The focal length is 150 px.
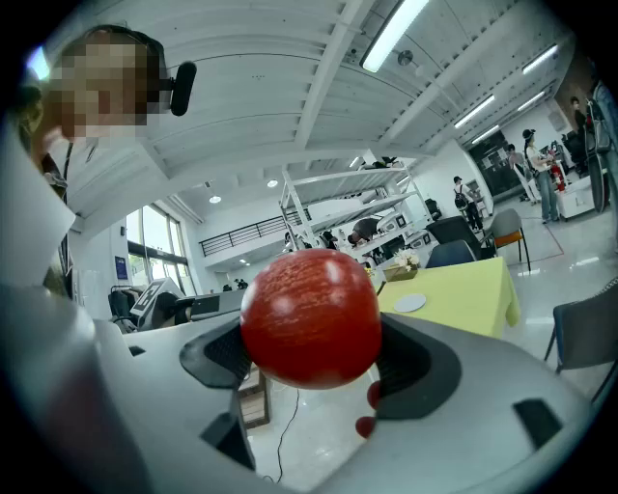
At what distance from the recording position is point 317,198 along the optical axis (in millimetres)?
1970

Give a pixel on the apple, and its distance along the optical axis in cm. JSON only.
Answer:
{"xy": [310, 317], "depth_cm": 5.3}

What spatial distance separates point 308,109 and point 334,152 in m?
0.979

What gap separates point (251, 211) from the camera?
6874mm

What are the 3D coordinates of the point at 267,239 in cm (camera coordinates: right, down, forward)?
(-225.3, -13.1, 704.4)

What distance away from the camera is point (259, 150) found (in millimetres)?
1837

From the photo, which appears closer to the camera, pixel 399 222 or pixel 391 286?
pixel 391 286

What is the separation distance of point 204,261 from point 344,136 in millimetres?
7526

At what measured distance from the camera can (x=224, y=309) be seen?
12.6 cm

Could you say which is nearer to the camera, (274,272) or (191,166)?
(274,272)

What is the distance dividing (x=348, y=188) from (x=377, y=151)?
152.2 cm

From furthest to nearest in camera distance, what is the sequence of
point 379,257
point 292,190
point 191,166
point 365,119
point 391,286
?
point 379,257
point 365,119
point 191,166
point 292,190
point 391,286

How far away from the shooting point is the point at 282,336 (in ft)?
0.173

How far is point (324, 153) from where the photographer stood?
7.413ft

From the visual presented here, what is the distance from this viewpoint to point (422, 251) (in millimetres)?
1800

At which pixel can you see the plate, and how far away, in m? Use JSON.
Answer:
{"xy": [408, 303], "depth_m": 0.585}

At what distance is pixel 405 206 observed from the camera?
2422 millimetres

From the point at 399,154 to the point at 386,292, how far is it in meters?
3.726

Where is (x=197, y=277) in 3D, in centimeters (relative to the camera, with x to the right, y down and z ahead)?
(-486.0, 147.2, 509.3)
